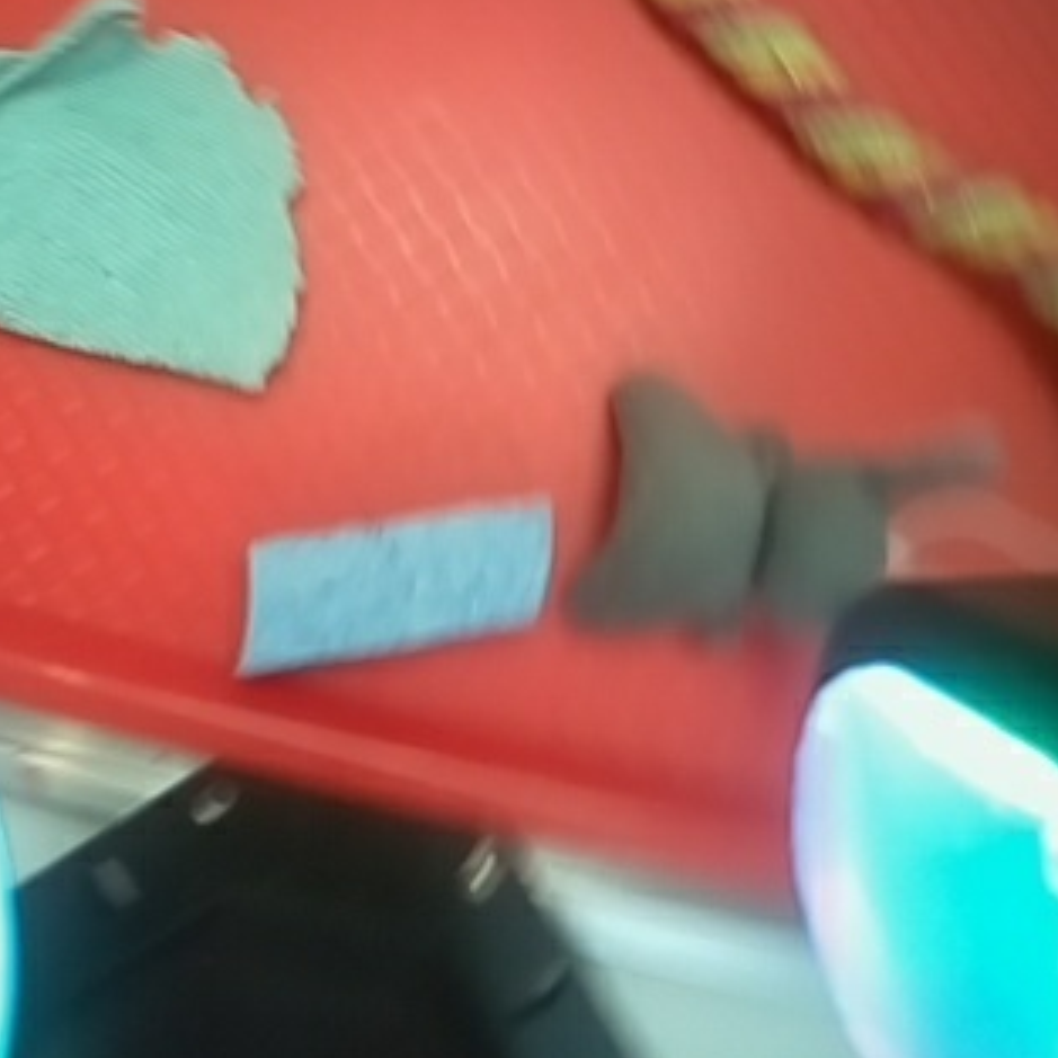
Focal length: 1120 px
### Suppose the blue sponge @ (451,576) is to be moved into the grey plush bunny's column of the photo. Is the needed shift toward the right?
yes

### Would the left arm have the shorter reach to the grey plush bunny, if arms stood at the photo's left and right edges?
no

